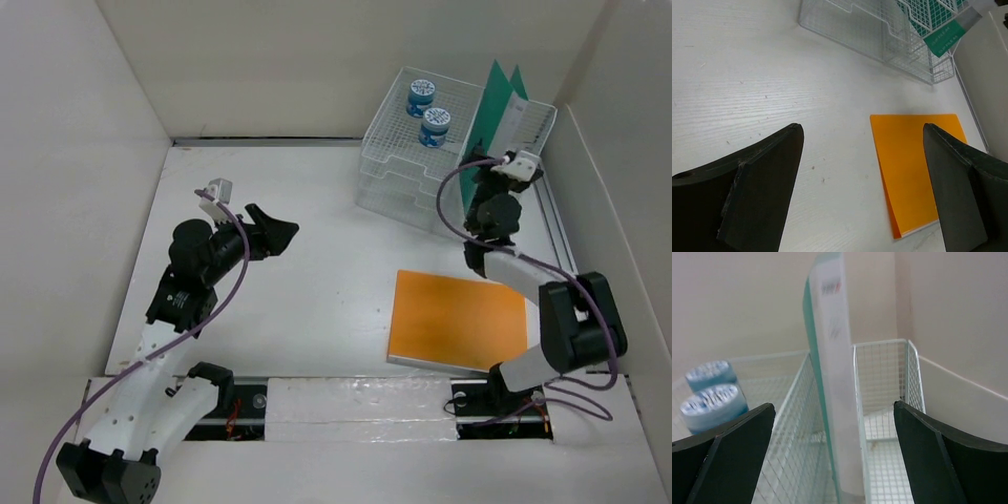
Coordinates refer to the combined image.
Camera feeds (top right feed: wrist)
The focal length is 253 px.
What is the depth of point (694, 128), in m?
0.325
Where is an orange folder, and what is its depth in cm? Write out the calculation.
Location: (918, 168)
Opposite edges: (915, 114), (936, 220)
Size in pixels = sqrt((936 - 915)**2 + (220 - 114)**2) = 108 px
Real size ~ 23.5 cm
Distance from the camera = focal length * real size / size in pixels = 253 * 23.5 / 108 = 55.1 cm
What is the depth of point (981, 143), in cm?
77.2
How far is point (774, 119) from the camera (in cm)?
39.5
